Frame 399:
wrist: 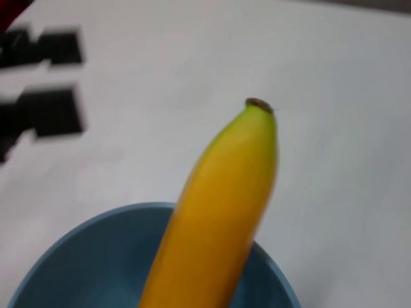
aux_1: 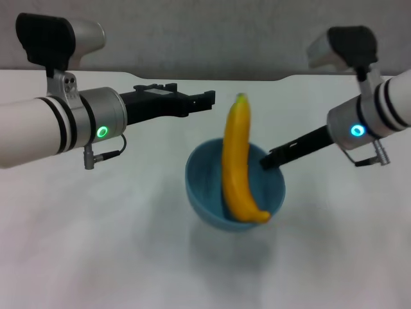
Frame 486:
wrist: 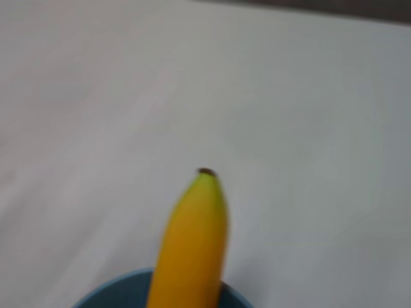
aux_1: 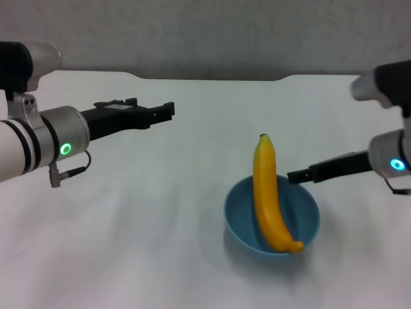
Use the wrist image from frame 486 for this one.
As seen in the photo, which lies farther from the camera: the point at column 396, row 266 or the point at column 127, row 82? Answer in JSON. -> {"result": "point at column 127, row 82"}
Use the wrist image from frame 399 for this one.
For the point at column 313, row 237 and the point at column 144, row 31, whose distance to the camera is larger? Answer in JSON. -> {"result": "point at column 144, row 31"}
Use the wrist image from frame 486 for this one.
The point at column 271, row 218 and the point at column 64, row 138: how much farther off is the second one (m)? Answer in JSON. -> {"result_m": 0.083}
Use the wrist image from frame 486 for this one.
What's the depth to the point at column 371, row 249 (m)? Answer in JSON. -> {"result_m": 0.282}
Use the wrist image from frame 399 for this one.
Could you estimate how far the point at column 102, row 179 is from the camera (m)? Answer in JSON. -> {"result_m": 0.375}
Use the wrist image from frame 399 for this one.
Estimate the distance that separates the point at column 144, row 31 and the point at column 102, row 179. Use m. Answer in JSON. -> {"result_m": 0.208}
